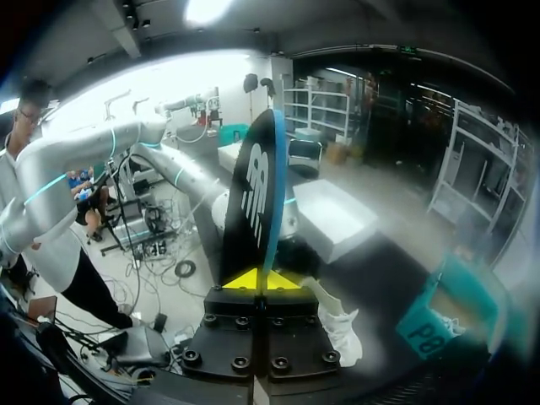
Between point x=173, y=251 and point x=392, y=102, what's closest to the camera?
Point x=173, y=251.
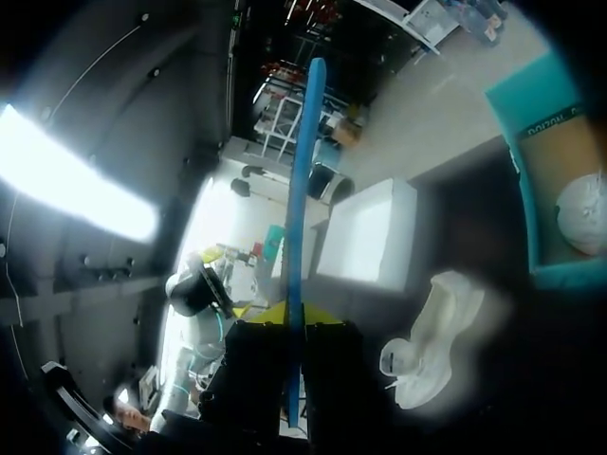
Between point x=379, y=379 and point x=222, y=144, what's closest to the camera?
Point x=379, y=379.
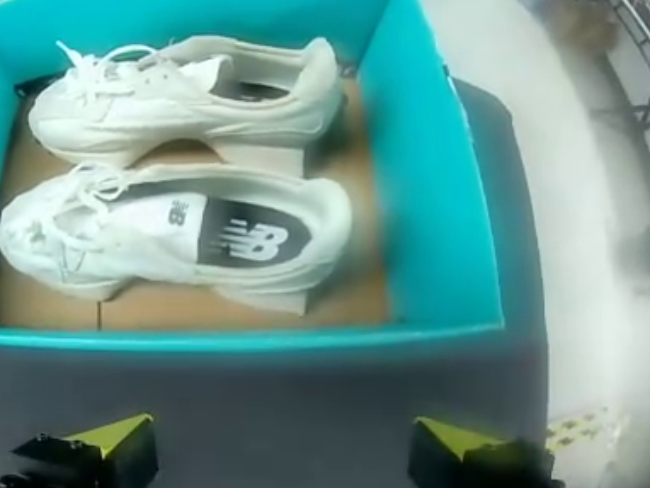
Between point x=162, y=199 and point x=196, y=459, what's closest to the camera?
Point x=162, y=199.
